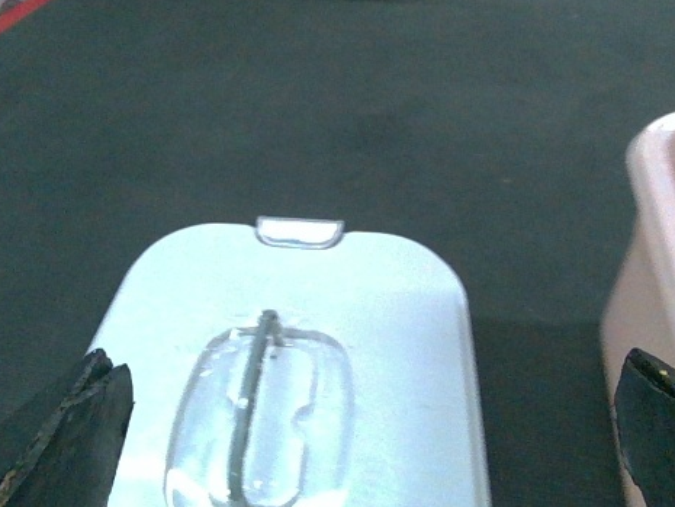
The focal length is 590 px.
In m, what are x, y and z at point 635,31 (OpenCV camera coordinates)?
(0.404, -0.304, 0.794)

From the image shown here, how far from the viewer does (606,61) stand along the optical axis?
717mm

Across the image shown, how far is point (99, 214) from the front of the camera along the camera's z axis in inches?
19.06

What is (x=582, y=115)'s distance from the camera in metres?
0.613

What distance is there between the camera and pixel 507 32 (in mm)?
781

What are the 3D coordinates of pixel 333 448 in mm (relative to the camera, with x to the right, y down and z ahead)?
(-3, 106, 320)

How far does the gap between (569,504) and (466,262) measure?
0.185 metres

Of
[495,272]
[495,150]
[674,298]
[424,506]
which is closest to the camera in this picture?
[674,298]

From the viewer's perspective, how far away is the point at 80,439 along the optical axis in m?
0.084

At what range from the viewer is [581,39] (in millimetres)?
768

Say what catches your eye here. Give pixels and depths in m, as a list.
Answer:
- grey handle [244, 419]: 0.286 m
- lid [307, 390]: 0.347 m

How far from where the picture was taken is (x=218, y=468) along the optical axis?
310 mm

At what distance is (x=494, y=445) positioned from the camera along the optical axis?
0.335 meters

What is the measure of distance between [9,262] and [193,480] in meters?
0.248

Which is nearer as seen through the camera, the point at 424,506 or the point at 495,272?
the point at 424,506

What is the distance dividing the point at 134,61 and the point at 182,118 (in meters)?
0.168

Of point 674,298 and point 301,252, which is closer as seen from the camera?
point 674,298

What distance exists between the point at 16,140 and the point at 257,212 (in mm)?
280
